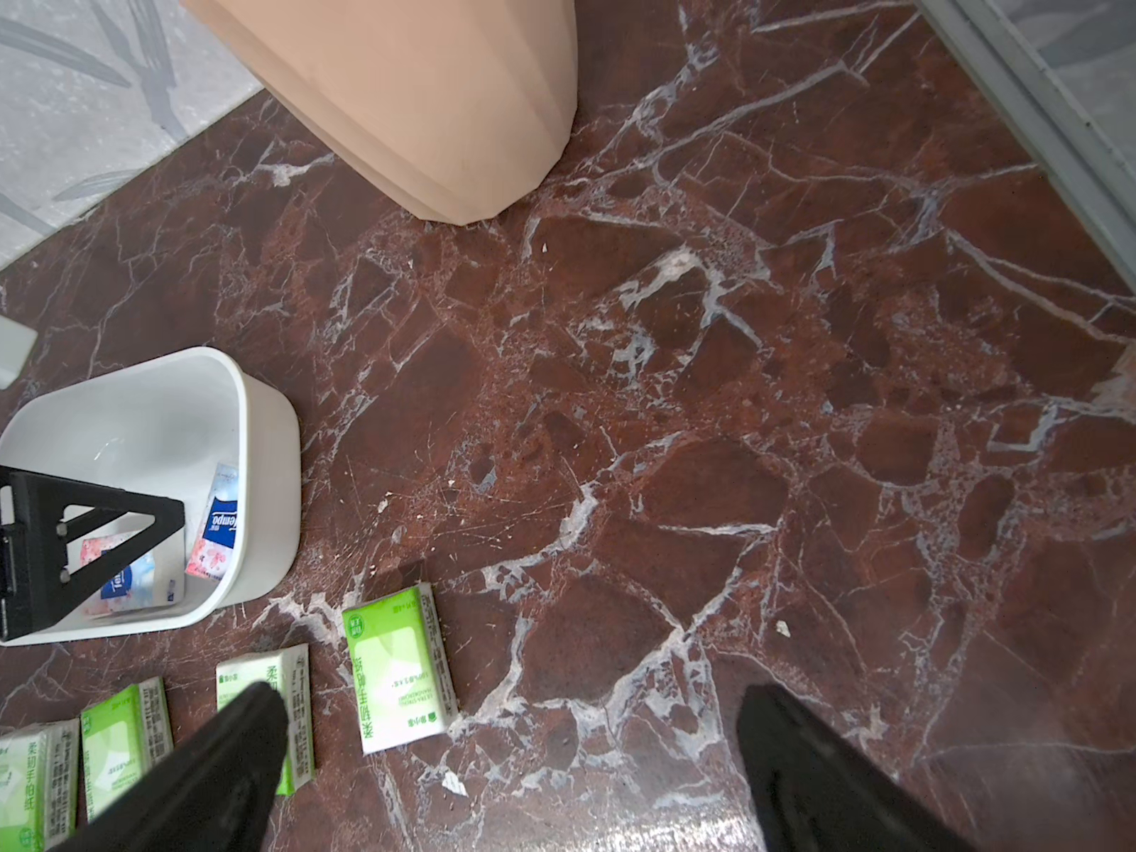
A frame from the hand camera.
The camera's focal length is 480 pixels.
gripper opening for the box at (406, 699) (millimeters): 53
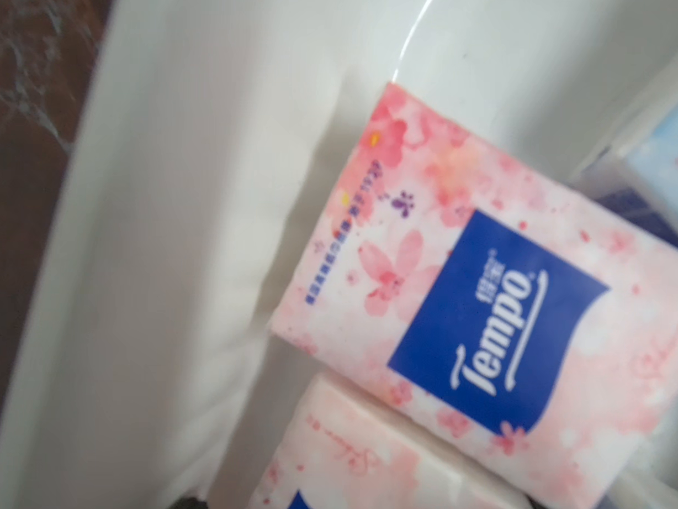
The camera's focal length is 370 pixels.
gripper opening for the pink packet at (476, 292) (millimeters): 50
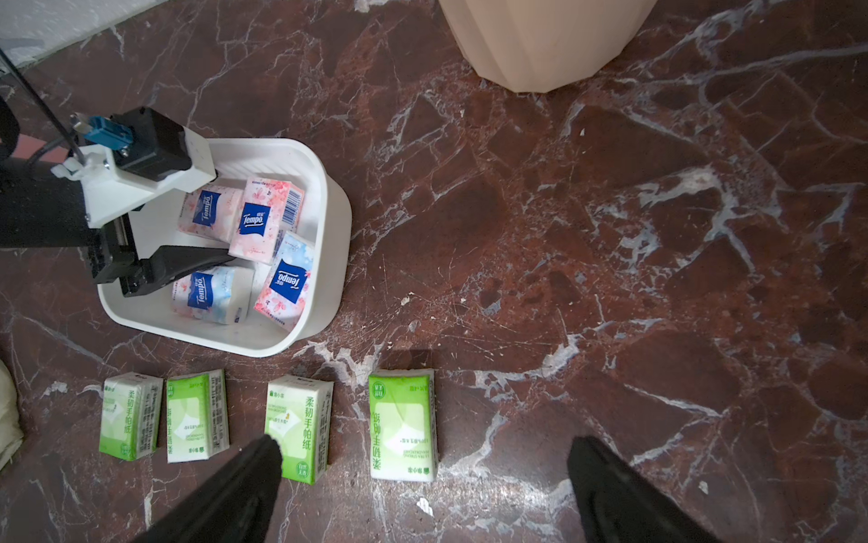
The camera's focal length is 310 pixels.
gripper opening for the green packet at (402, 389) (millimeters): 52
